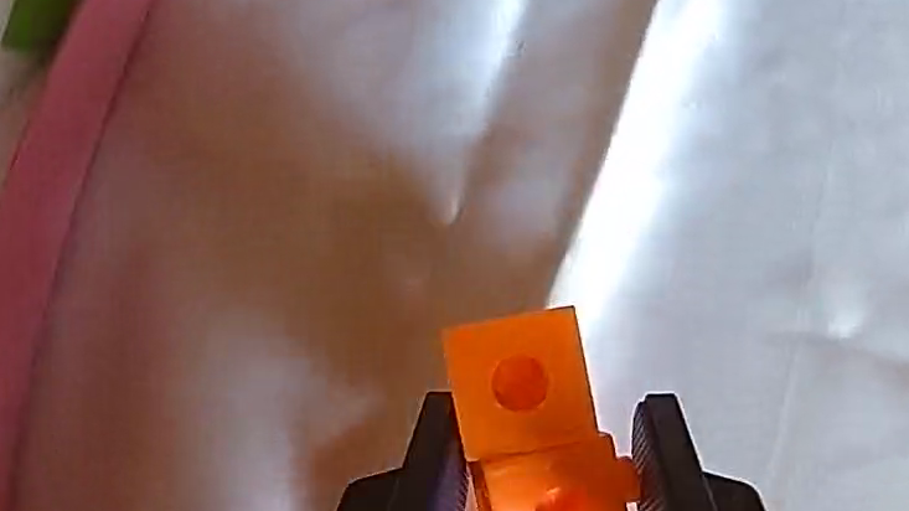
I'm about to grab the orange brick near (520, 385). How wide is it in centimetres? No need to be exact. 2
